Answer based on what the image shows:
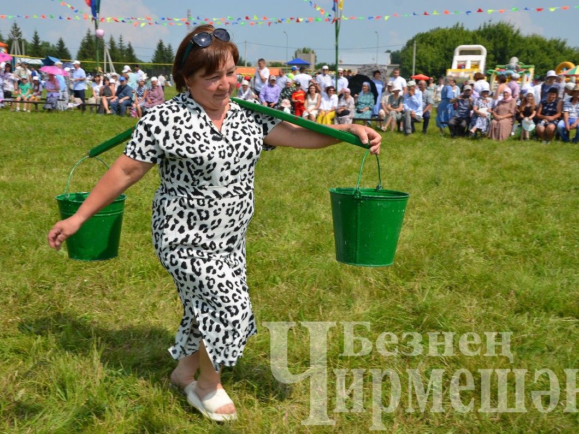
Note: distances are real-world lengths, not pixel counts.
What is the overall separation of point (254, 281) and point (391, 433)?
1733mm

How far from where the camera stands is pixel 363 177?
7704 millimetres

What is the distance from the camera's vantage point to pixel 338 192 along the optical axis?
266cm

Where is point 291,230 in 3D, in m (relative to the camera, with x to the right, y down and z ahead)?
(0.02, 0.12, 5.15)

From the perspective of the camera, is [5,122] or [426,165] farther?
[5,122]

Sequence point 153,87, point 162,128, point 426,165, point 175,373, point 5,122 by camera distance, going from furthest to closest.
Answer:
1. point 153,87
2. point 5,122
3. point 426,165
4. point 175,373
5. point 162,128

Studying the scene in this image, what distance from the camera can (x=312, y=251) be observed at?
470 centimetres

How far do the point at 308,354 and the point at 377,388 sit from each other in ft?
1.44

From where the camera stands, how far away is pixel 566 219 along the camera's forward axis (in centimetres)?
569

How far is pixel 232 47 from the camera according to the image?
7.54 feet

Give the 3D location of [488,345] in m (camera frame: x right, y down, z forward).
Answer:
(1.07, 0.69, 3.18)

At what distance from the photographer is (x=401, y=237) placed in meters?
5.00

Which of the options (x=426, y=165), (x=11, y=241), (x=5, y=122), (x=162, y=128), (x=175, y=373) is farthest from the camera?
(x=5, y=122)

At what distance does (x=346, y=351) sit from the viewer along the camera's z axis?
3.10 m

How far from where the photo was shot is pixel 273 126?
2.56 metres

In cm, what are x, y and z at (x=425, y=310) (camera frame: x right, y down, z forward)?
(83, 57, 359)

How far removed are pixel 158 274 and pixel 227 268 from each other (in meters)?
1.86

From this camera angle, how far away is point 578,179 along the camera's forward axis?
7.73 meters

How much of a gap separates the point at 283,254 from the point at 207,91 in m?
2.48

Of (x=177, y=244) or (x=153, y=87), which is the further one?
(x=153, y=87)

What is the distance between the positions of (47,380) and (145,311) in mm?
891

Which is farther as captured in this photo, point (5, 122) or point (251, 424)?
point (5, 122)

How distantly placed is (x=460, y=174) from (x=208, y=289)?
619 cm
